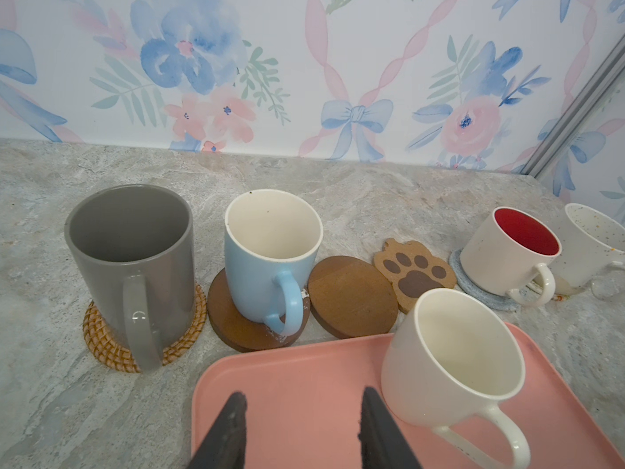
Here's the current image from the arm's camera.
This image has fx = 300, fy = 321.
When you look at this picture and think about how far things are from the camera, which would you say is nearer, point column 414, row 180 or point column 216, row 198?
point column 216, row 198
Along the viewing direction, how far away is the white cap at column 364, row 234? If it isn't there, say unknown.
unknown
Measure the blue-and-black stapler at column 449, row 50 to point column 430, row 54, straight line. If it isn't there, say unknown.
unknown
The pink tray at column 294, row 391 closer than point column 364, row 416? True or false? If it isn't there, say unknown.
false
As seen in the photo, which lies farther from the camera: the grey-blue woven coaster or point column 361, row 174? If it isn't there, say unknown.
point column 361, row 174
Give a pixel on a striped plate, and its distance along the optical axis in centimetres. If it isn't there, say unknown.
unknown
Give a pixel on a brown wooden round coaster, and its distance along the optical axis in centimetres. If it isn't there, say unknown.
column 230, row 327, 28.7 cm
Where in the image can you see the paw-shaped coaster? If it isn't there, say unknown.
column 414, row 271
